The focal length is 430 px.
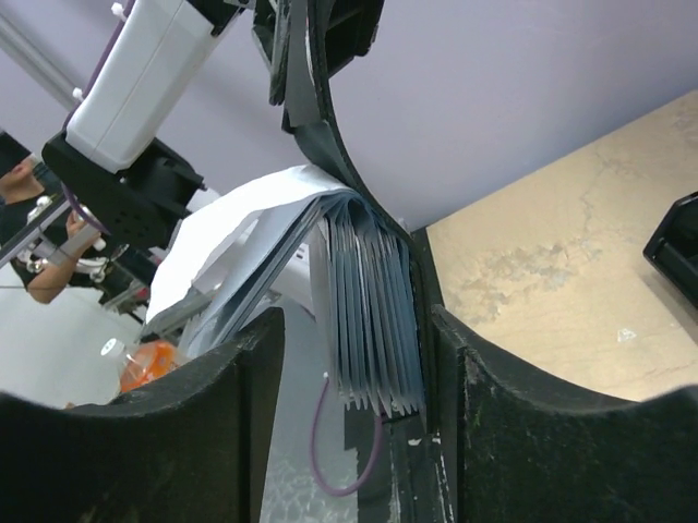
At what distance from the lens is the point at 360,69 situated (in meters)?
0.634

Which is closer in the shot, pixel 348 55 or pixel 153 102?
pixel 348 55

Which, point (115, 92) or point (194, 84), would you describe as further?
point (194, 84)

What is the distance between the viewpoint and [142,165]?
1.361 feet

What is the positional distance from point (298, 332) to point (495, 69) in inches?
20.90

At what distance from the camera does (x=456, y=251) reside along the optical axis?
2.217ft

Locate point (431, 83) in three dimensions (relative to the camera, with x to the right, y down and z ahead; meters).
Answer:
(0.114, -0.279, 0.647)

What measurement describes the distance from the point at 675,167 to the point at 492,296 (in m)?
0.283

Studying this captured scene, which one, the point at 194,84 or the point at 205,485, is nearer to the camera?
the point at 205,485

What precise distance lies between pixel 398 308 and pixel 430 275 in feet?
1.812

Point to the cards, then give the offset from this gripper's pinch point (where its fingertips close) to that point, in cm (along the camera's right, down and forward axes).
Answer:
(371, 294), offset (0.6, -0.8, -2.1)

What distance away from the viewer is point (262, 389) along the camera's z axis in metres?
0.122

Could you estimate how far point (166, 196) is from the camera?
416 millimetres

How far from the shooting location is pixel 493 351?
0.329ft

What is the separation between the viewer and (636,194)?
0.548 meters

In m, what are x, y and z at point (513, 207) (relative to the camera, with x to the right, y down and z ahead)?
(0.245, -0.093, 0.666)

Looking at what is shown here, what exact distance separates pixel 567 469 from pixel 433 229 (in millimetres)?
706

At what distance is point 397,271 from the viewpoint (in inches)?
5.05
